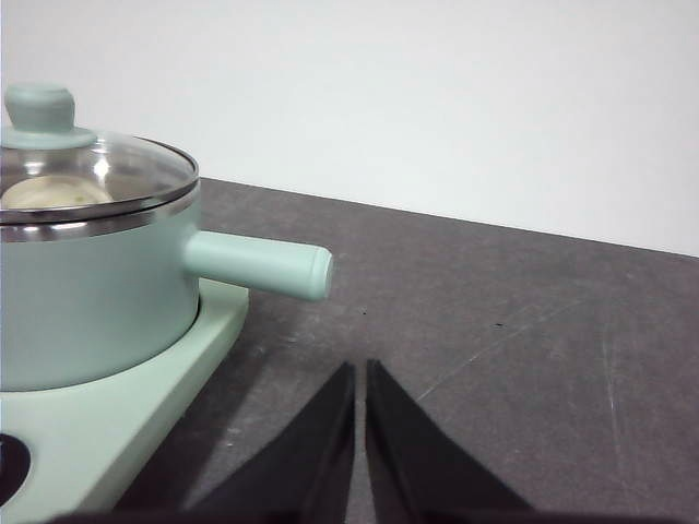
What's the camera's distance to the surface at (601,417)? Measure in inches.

14.2in

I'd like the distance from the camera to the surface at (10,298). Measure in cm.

22.4cm

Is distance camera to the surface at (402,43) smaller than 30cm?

no

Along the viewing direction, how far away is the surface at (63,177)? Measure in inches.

11.0in

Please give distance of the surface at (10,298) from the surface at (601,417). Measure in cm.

37.5cm

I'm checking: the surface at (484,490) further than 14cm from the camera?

no

